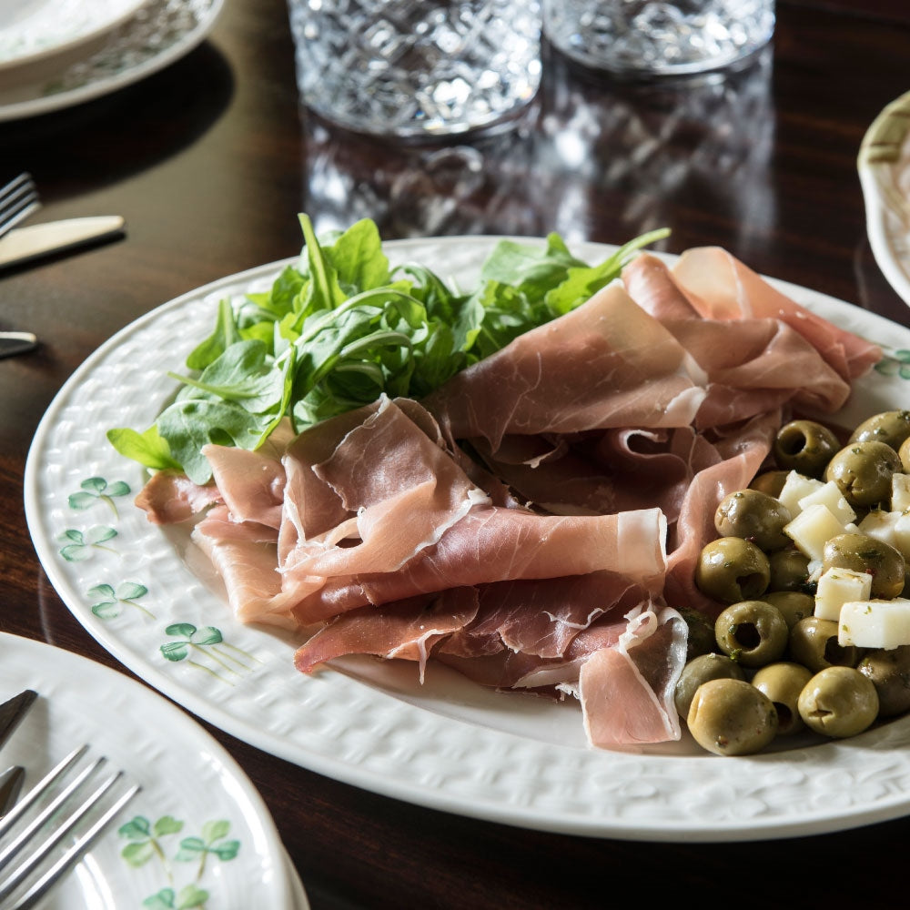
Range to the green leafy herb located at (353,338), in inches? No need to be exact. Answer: Roughly 20 in
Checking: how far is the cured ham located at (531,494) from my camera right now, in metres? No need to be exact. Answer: Roughly 0.53 m
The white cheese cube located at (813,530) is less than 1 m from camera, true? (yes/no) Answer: Yes
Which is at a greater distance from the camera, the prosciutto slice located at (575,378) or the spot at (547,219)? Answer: The spot at (547,219)
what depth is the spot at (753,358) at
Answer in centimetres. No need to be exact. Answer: Roughly 57 cm
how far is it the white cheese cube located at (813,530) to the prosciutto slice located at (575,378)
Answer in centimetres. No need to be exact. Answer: Roughly 9 cm
